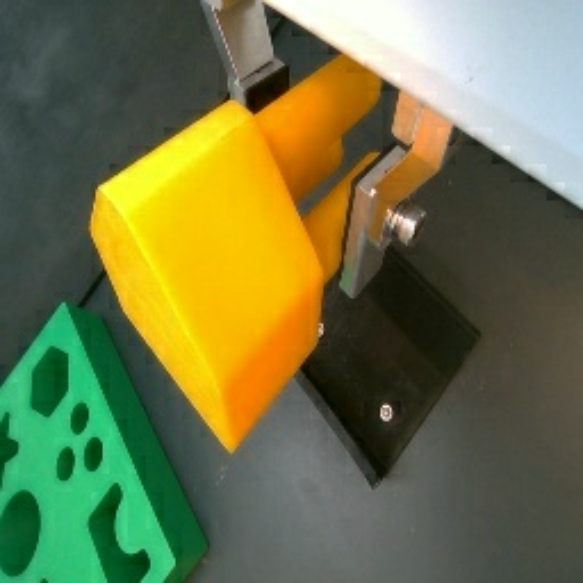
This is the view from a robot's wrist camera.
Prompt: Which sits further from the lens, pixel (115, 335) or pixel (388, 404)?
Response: pixel (115, 335)

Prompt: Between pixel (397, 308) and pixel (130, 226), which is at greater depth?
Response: pixel (397, 308)

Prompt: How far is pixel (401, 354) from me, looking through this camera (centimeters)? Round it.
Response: 29

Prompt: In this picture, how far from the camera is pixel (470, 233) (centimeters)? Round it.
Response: 30

